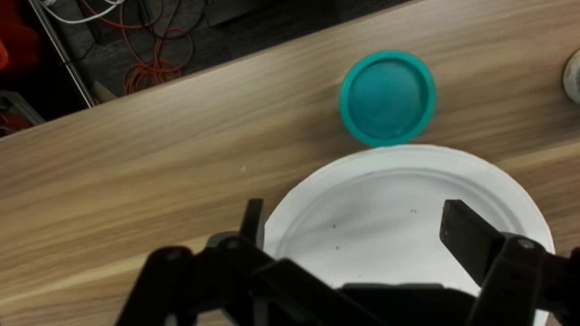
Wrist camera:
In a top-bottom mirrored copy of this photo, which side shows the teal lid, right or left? right
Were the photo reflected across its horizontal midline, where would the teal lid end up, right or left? right
